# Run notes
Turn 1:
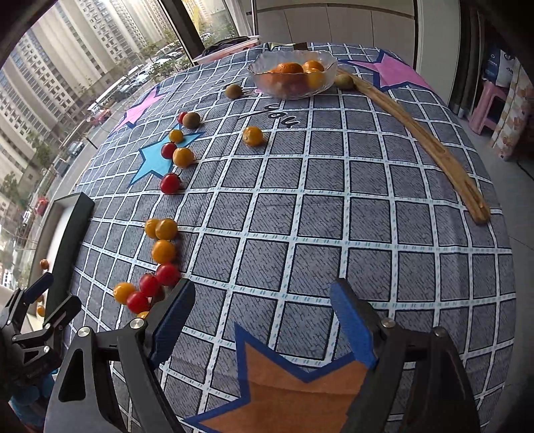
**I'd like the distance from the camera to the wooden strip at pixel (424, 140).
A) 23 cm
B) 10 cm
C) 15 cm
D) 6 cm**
C

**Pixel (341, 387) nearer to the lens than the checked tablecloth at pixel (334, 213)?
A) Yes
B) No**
A

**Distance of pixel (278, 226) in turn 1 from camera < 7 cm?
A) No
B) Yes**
A

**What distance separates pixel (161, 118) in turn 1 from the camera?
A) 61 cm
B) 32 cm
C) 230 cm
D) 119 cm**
B

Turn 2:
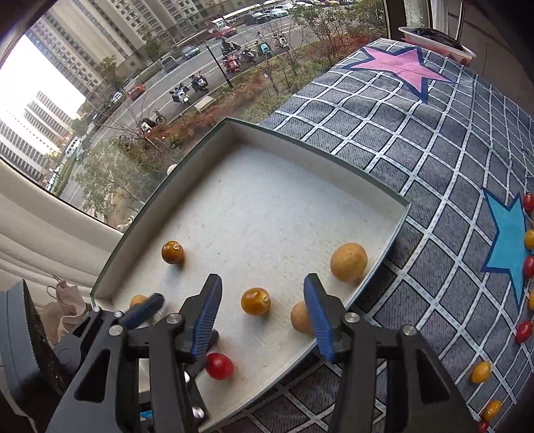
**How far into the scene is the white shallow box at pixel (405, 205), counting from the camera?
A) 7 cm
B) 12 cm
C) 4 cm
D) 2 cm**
B

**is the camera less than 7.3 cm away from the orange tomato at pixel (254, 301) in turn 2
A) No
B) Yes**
A

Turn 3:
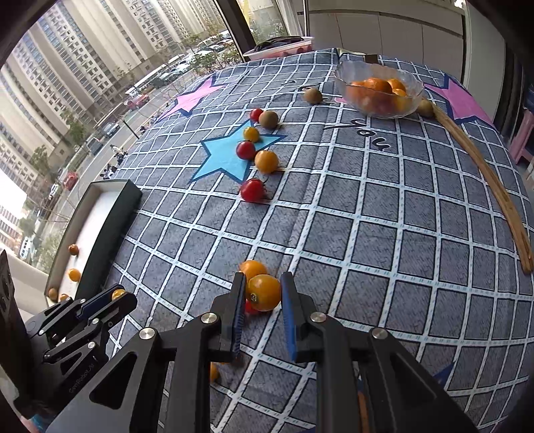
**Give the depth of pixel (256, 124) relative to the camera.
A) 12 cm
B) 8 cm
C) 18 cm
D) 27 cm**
D

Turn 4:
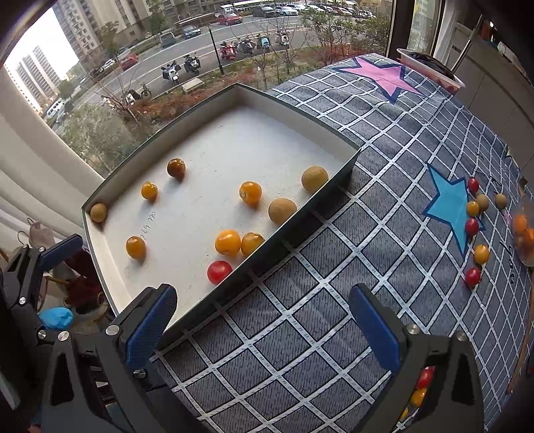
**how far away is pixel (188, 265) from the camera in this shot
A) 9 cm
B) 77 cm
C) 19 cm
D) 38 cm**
C

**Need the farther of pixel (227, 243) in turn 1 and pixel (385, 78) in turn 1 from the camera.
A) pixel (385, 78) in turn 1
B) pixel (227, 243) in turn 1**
A

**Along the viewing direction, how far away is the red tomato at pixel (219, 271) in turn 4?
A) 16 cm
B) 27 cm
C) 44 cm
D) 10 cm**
A

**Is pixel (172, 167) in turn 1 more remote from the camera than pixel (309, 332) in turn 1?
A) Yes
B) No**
A

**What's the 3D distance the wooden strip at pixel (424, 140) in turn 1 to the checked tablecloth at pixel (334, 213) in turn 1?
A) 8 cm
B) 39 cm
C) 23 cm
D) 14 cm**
D

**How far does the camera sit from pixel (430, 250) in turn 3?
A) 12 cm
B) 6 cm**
A

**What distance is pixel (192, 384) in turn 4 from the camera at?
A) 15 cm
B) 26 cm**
A

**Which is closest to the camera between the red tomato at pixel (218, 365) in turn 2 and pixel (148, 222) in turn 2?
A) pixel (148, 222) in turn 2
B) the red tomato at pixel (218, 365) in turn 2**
B

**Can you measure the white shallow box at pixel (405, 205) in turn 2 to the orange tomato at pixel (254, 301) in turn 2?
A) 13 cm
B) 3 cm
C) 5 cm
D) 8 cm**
A

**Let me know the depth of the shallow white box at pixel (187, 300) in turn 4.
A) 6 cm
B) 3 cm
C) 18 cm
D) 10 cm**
C

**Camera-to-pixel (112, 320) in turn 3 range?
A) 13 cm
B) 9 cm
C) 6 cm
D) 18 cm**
A

